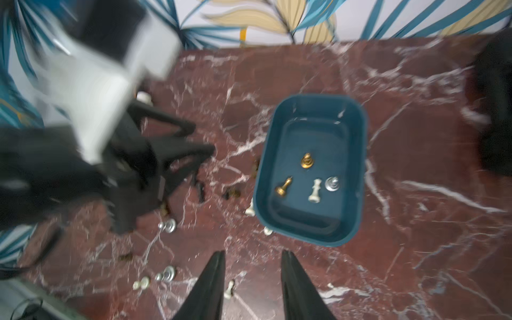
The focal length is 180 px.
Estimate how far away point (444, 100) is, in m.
0.346
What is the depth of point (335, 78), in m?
0.424
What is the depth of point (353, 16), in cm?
42.6
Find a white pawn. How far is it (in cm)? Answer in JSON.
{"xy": [313, 198], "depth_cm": 33.9}
